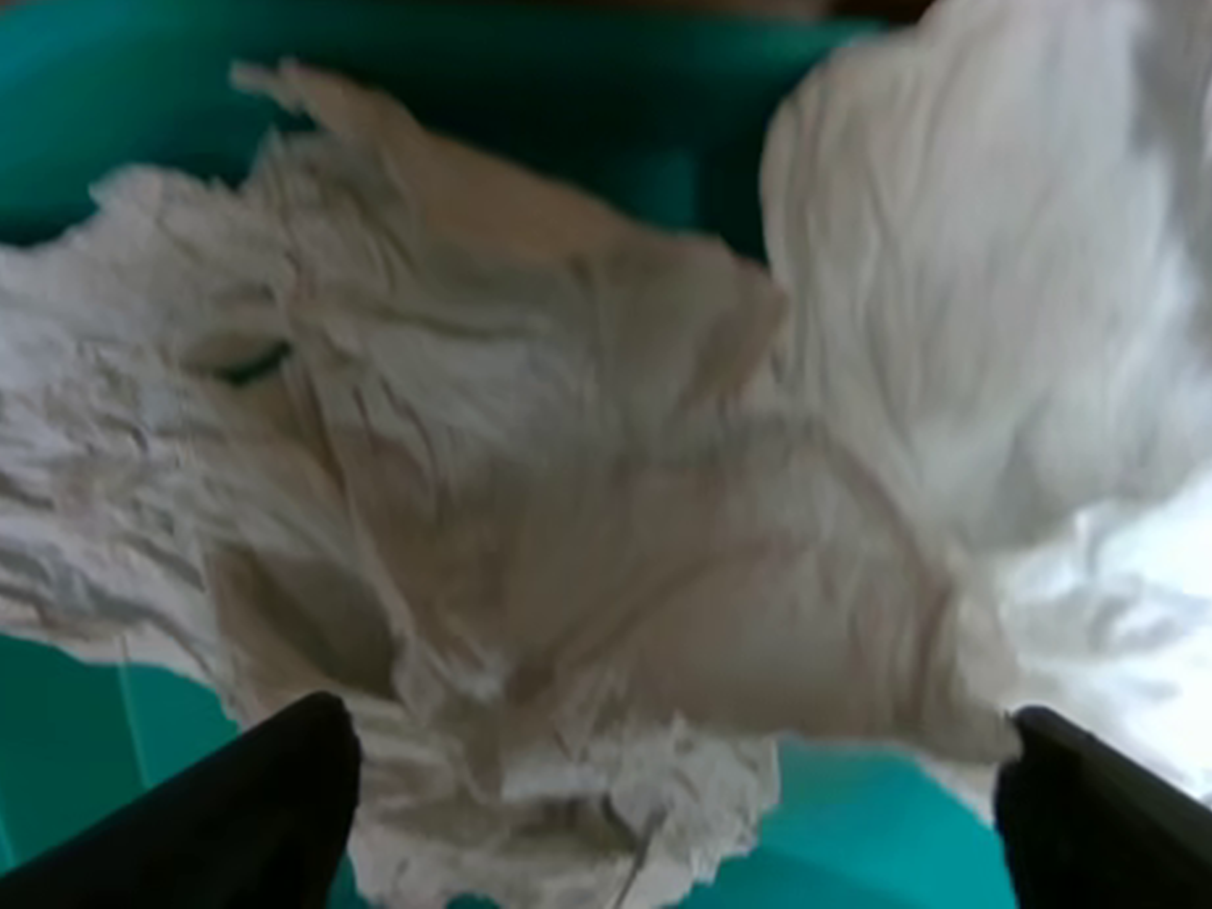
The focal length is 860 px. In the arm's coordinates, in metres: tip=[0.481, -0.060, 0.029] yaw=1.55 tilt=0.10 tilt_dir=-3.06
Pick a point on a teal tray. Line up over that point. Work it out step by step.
Teal tray: pixel (80, 90)
Going straight down, the gripper lands at: (671, 740)
Error right in the picture ~ -0.060 m
Error up in the picture ~ 0.068 m
Picture right, in the arm's axes = (cos(yaw), sin(yaw)) = (cos(1.55), sin(1.55)) = (0.021, 1.000)
Picture up, in the arm's axes = (-sin(yaw), cos(yaw)) = (-1.000, 0.021)
Move = error right * picture right + error up * picture up = -0.060 * (0.021, 1.000) + 0.068 * (-1.000, 0.021) = (-0.069, -0.059) m
New position = tip + move = (0.481, -0.060) + (-0.069, -0.059) = (0.412, -0.119) m
Length of the move = sqrt((-0.069)**2 + (-0.059)**2) = 0.091 m
Already lined up (within 0.02 m)? 0.091 >= 0.02, so no
